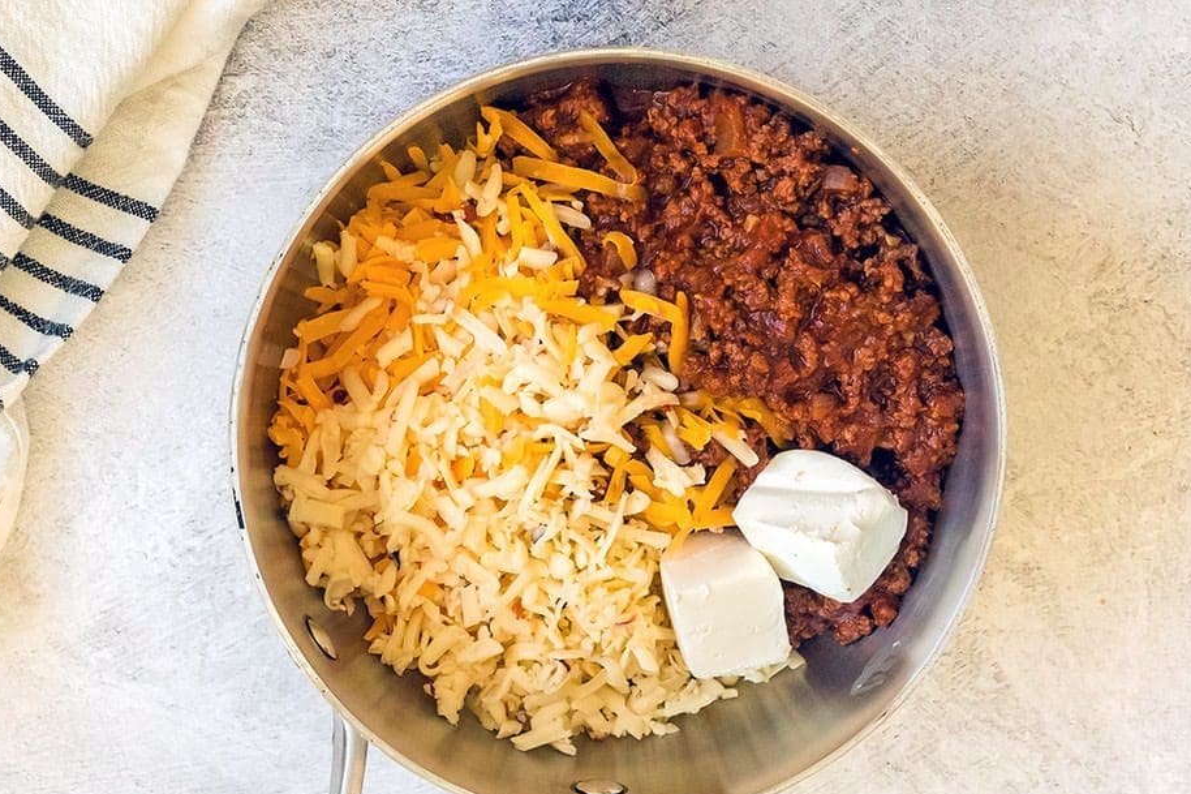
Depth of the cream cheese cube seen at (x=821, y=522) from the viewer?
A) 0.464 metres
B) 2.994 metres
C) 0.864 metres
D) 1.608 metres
A)
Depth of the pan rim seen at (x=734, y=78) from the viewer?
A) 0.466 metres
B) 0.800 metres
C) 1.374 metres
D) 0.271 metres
A)
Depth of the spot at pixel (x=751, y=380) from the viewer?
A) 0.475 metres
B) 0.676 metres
A)
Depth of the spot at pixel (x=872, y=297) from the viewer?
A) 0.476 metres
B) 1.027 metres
A)
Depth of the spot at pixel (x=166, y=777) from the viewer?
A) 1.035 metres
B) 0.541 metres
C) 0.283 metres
B)
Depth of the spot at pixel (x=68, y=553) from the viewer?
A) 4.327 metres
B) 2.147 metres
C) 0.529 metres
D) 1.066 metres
C)
